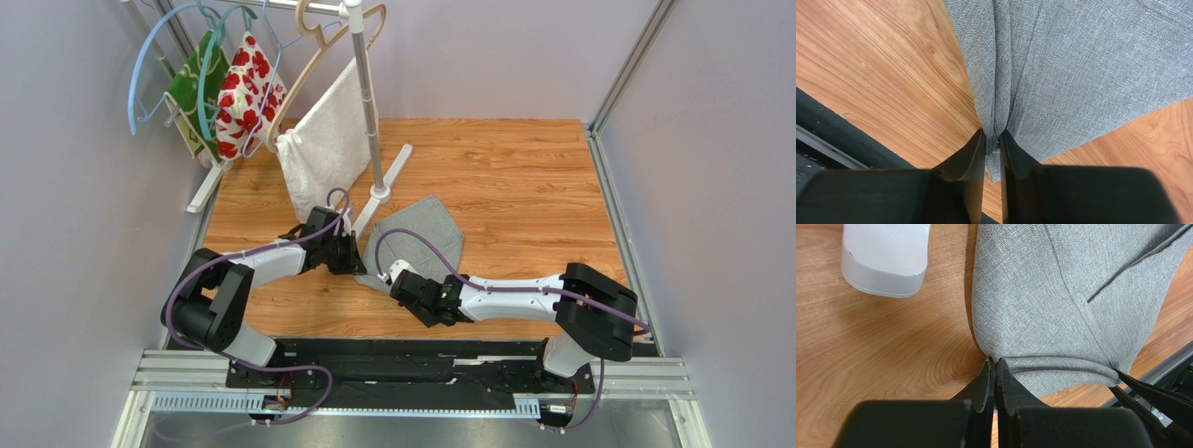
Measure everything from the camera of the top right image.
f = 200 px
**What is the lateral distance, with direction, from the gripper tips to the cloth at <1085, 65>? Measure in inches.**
right: 2.5

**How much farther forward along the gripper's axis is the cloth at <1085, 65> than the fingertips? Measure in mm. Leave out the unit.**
30

